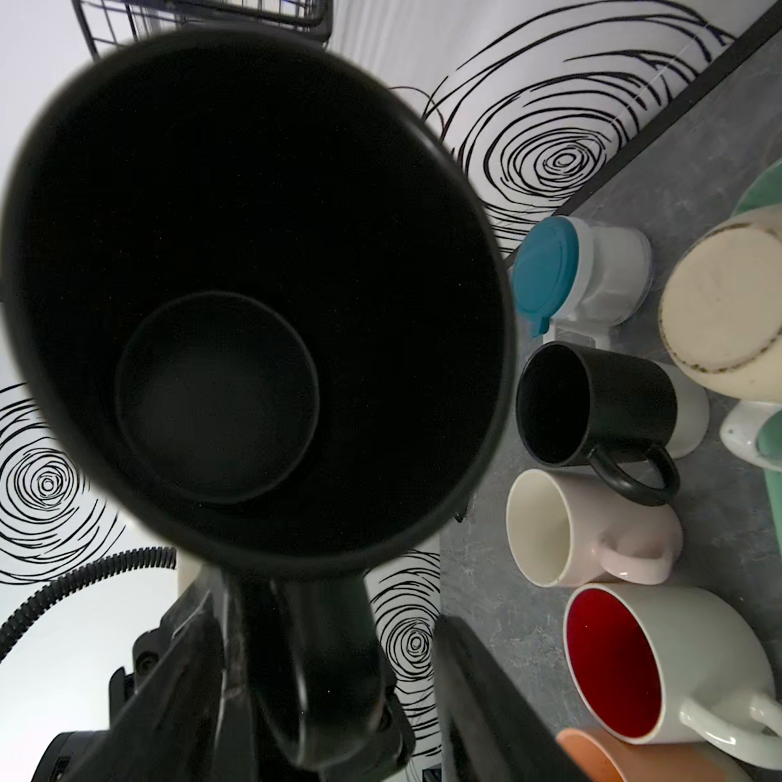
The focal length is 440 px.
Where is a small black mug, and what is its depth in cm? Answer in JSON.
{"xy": [595, 406], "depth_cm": 28.4}
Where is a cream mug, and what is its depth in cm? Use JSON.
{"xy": [771, 305], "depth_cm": 19.0}
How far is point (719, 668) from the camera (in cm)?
24.8
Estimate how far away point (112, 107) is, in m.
0.065
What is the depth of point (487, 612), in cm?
58.7
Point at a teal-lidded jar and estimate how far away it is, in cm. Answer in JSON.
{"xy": [575, 271], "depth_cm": 35.2}
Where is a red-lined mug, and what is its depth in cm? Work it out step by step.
Position in the image: (663, 657)
Edge pixels: (674, 743), (702, 589)
Apparent span = sqrt((702 - 674)^2 + (743 - 589)^2) = 157 px
Physical span ≈ 9.0 cm
Distance = focal length * physical span / apparent span = 440 * 9.0 / 157 = 25.2 cm
